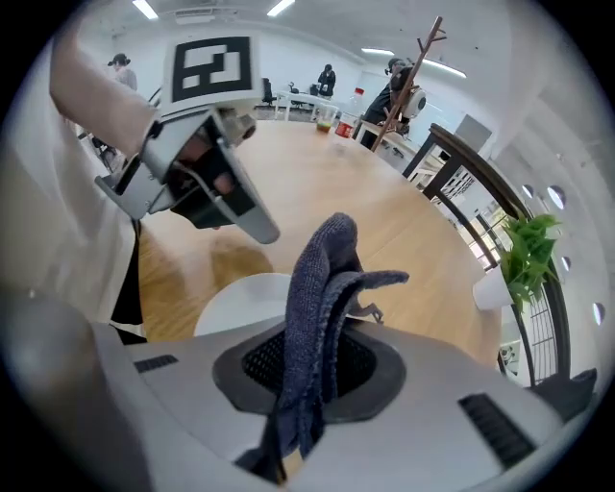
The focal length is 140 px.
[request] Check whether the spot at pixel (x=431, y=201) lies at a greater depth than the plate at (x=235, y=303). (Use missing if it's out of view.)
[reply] Yes.
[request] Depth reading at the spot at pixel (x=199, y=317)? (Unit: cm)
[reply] 12.2 cm.
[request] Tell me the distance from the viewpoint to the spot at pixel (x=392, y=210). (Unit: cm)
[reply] 32.2 cm.
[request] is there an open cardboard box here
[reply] No.
